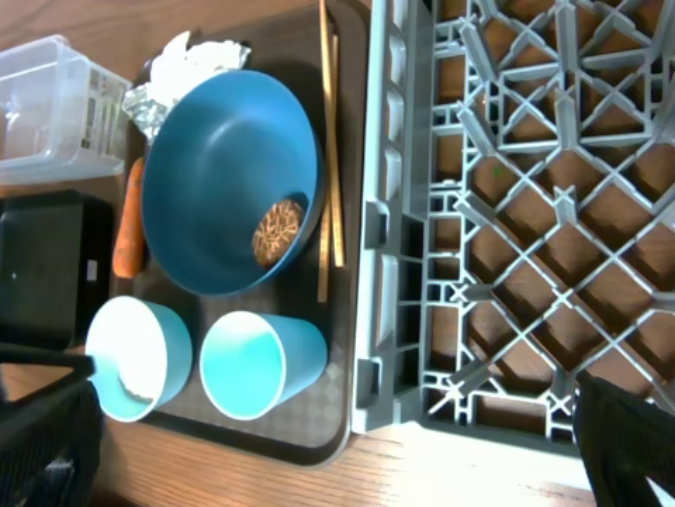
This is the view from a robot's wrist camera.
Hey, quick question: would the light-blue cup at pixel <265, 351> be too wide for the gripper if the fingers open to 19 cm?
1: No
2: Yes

1

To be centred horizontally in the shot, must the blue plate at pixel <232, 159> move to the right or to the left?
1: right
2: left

1

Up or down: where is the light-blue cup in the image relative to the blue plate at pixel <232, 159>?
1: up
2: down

2

